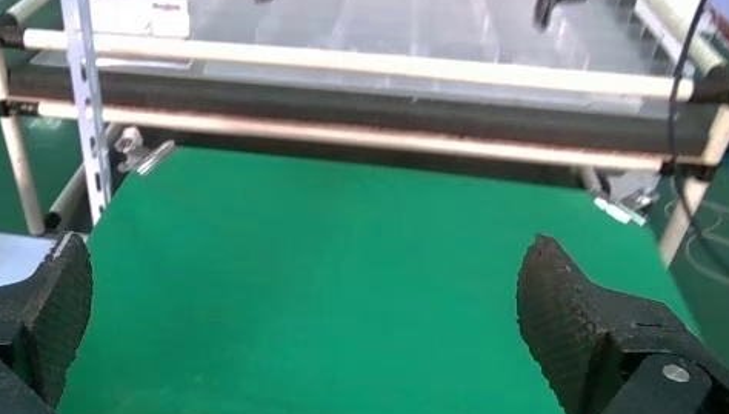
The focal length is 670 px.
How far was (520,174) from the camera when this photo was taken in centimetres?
102.5

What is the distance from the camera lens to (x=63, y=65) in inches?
39.07

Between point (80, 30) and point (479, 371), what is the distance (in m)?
0.517

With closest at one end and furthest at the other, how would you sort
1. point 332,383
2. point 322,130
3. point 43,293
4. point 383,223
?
1. point 43,293
2. point 332,383
3. point 383,223
4. point 322,130

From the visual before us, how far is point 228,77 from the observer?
99.9cm

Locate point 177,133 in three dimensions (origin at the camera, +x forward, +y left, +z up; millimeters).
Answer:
(1001, 288, 114)

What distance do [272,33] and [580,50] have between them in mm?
490

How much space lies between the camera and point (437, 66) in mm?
946

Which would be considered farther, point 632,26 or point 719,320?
point 719,320

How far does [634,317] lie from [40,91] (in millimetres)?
1034

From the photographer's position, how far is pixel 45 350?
11.7 centimetres

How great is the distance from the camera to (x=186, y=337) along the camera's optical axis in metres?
0.582

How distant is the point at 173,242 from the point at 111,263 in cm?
6.8

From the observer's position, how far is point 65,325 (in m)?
0.128

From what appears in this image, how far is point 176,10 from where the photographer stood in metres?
1.016

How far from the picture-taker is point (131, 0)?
1.013m

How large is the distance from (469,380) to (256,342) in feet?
0.612

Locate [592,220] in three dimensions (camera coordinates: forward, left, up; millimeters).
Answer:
(792, -251, -16)

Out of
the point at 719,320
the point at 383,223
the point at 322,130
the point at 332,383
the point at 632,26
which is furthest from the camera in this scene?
the point at 719,320

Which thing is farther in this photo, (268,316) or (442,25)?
(442,25)

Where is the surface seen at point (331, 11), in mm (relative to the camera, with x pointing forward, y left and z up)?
(1188, 63, 344)

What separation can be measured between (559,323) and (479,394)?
45.0 centimetres

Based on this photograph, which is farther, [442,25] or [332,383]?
[442,25]
